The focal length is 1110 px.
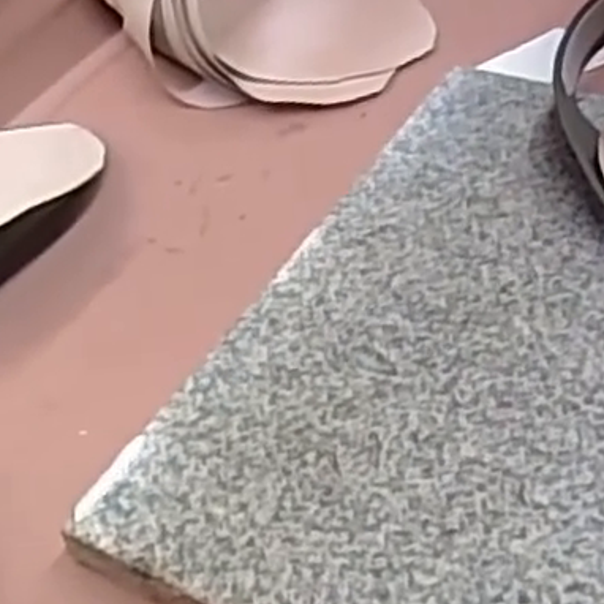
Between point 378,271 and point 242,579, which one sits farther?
point 378,271

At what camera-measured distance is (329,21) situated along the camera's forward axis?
78.2 cm

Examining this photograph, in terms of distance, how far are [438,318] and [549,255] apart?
7.2 cm

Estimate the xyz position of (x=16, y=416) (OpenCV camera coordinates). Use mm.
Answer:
(-146, 58, 578)

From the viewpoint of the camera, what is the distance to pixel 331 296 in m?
0.58

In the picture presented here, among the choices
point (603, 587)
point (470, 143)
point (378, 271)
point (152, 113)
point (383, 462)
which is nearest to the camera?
point (603, 587)

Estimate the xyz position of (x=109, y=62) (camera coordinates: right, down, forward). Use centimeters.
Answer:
(-14.0, -17.6, 80.4)

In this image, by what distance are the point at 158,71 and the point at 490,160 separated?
27.2 cm

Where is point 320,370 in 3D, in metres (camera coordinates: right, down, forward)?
(0.009, 0.033, 0.545)

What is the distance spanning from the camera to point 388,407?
1.721ft

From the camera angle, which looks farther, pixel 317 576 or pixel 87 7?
pixel 87 7

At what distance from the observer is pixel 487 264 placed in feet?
1.91

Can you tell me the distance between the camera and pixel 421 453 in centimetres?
50.2

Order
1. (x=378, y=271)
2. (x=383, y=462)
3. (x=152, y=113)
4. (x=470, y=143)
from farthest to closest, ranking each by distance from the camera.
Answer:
(x=152, y=113) → (x=470, y=143) → (x=378, y=271) → (x=383, y=462)

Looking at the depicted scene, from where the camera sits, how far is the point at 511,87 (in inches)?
27.04

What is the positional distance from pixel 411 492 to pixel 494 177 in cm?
21.8

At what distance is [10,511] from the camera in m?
0.54

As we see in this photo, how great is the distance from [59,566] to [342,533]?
0.14m

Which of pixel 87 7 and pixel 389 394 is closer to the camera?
pixel 389 394

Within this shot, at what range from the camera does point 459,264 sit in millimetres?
585

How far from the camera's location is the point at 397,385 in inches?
21.00

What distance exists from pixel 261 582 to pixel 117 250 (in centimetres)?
26.1

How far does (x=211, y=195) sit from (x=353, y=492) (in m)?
0.26
